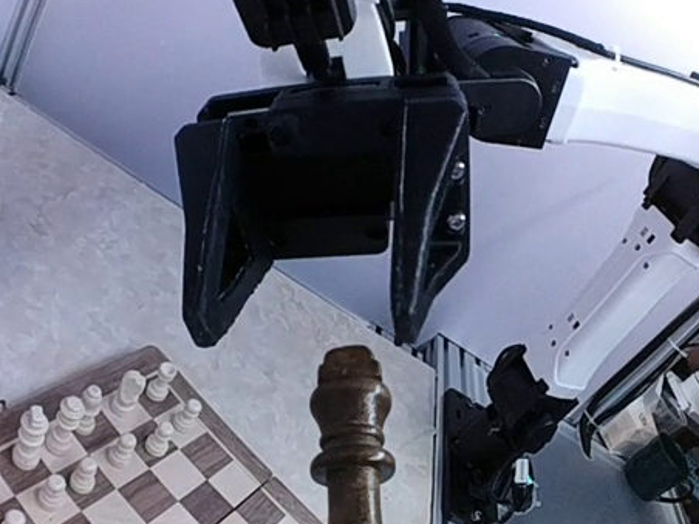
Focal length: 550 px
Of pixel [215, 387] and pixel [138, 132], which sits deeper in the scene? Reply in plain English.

Pixel [138, 132] is further.

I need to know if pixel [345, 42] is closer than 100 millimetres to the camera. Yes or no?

No

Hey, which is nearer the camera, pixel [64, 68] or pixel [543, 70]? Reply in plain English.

That's pixel [543, 70].

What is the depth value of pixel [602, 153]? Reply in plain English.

620 millimetres, roughly.

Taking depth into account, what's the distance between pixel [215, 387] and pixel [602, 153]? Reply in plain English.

My estimate is 519 millimetres.

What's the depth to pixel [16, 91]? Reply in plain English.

Roughly 675 millimetres from the viewpoint.

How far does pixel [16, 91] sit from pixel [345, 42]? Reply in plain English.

Close to 708 millimetres.

